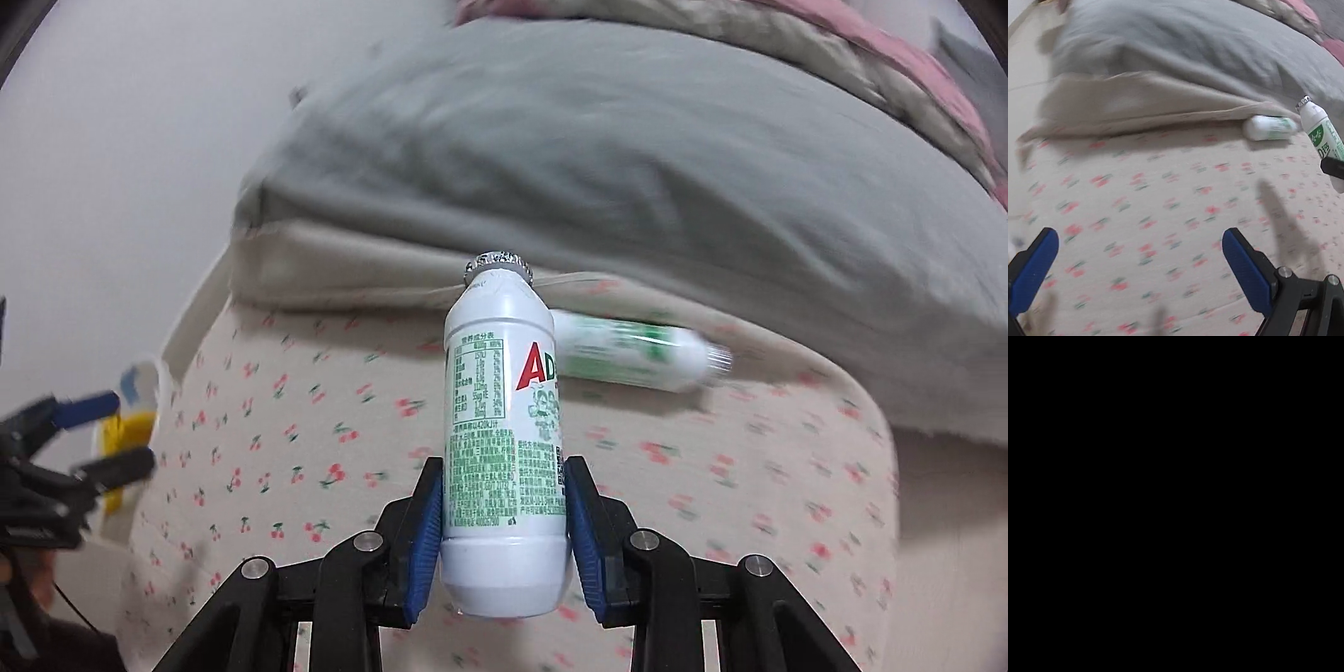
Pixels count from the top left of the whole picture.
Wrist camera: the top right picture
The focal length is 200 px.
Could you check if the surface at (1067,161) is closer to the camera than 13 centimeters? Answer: No
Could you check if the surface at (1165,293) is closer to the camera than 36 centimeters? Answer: Yes
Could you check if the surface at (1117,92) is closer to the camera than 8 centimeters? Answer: No
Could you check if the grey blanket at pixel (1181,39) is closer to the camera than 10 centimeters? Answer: No
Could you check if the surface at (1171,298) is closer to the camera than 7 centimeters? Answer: No
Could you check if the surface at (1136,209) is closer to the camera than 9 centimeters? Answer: No
